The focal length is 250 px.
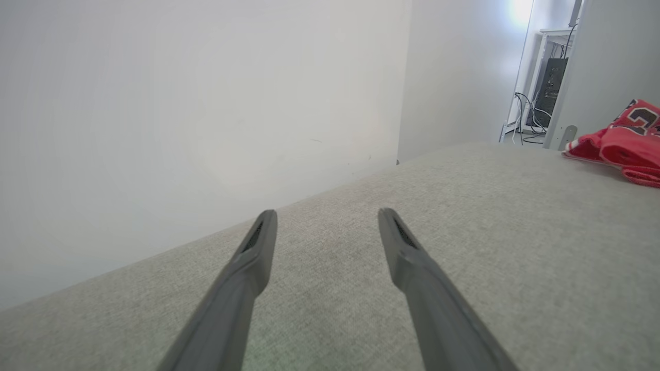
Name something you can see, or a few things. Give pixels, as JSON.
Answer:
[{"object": "plain white wall", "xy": [180, 128]}]

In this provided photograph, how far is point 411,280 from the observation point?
0.246 ft
